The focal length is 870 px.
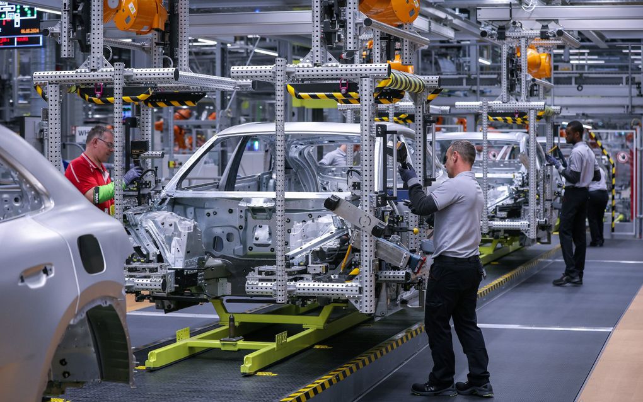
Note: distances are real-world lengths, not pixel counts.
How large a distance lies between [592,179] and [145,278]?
274 inches

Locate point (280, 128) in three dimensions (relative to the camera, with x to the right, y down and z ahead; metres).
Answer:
(-0.28, -0.50, 6.03)

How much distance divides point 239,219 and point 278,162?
46.7 inches

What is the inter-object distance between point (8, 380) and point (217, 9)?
11287mm

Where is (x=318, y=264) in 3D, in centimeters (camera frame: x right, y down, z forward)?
(-2, 45, 619)

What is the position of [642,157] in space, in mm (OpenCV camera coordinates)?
(6541, -879, 17750)

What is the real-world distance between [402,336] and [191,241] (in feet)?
6.56

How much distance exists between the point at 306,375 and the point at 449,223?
58.8 inches

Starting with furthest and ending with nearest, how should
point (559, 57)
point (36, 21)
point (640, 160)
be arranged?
point (559, 57) > point (640, 160) > point (36, 21)

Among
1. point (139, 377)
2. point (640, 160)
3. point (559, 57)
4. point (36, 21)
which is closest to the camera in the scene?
point (139, 377)

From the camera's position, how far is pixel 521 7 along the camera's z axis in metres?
12.7

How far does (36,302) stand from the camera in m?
3.09

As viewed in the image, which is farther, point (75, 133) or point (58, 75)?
point (75, 133)

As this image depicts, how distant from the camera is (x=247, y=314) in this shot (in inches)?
297

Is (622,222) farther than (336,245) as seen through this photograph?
Yes

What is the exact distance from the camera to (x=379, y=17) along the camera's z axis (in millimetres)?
7105

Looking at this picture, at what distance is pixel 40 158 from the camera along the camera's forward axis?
3500 mm

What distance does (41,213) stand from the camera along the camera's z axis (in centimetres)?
335

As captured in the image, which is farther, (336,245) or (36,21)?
(36,21)

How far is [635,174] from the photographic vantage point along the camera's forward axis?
1797 cm

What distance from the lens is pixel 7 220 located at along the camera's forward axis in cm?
314

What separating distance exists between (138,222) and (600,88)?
15.9 meters

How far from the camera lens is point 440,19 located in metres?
13.8
